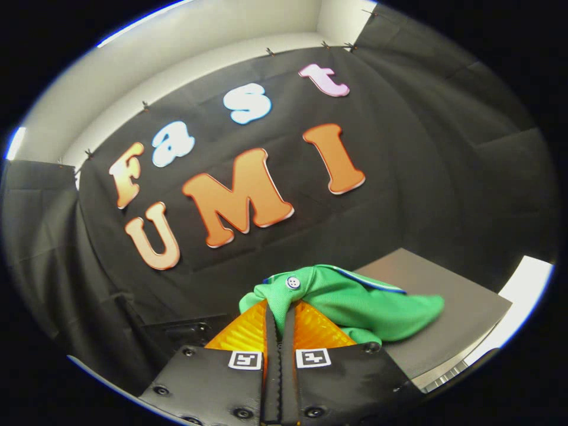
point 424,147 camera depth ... 0.69m
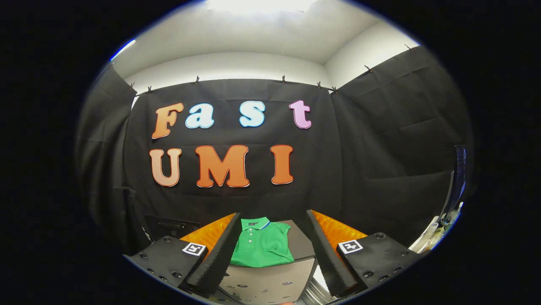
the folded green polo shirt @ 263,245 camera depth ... 0.38m
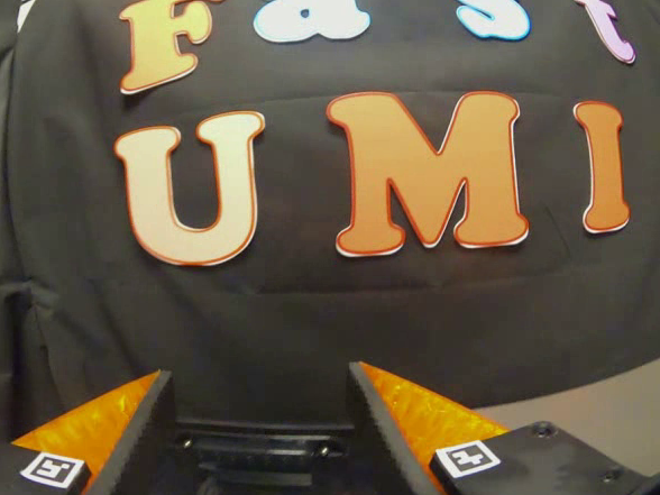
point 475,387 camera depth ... 0.67m
